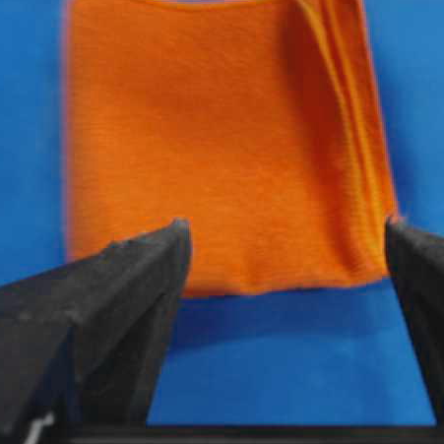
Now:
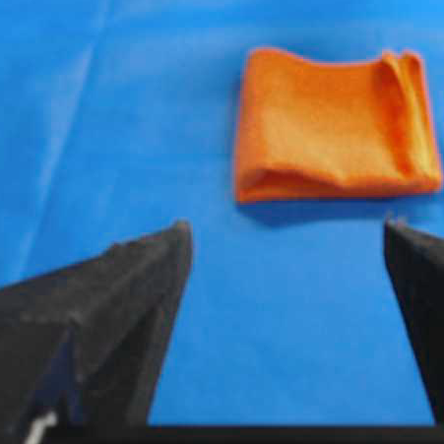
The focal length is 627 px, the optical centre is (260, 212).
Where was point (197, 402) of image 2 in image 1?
out of view
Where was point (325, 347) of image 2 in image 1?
out of view
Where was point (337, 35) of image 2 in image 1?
out of view
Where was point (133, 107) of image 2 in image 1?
out of view
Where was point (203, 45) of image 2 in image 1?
out of view
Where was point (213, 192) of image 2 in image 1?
hidden
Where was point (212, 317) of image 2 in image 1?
out of view
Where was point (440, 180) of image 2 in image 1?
hidden
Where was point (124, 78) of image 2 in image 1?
out of view
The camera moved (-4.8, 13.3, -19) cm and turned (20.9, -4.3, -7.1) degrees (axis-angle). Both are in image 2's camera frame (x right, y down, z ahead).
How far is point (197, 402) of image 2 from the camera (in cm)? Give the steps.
Match in image 1: out of view, so can't triangulate
Estimated depth ~ 33.8 cm
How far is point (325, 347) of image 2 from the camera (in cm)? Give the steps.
Match in image 1: out of view, so can't triangulate
Estimated depth ~ 35.4 cm
